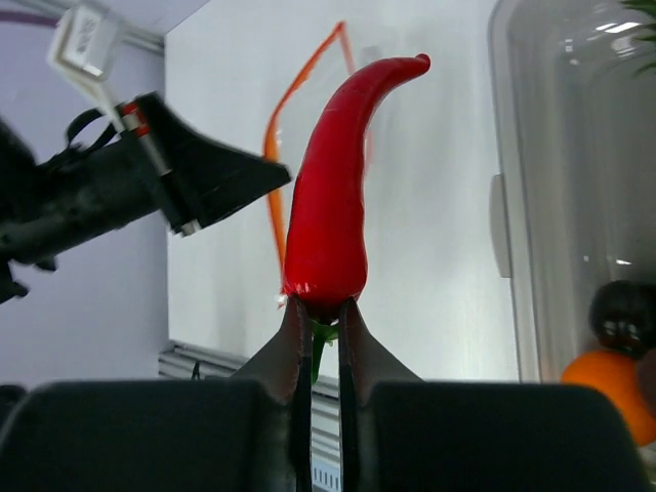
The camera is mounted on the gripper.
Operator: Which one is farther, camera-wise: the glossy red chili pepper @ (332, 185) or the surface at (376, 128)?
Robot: the surface at (376, 128)
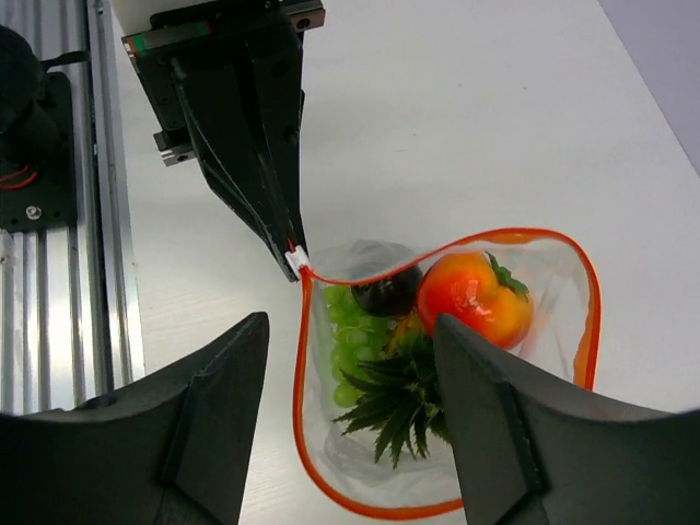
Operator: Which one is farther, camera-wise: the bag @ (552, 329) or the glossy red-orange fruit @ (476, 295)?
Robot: the bag
